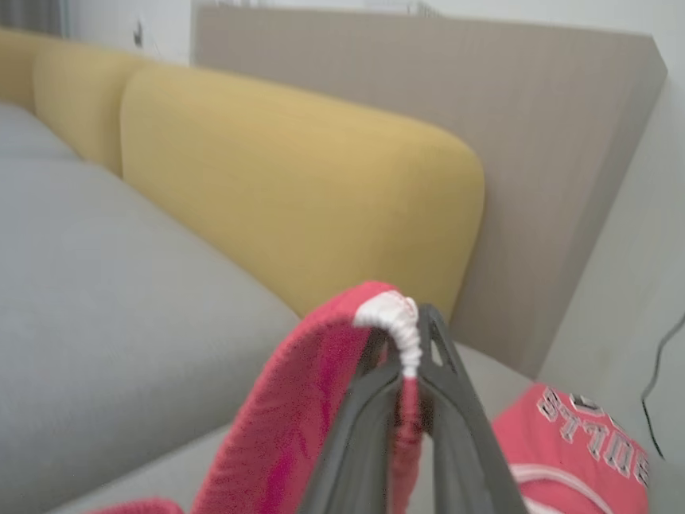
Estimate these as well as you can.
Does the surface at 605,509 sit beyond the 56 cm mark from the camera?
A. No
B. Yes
A
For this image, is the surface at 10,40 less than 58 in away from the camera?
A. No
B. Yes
A
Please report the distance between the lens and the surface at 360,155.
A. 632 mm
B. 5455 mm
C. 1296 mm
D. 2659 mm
A
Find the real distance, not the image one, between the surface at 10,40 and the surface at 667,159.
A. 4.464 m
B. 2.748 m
B
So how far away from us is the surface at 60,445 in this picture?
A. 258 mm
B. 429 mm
B
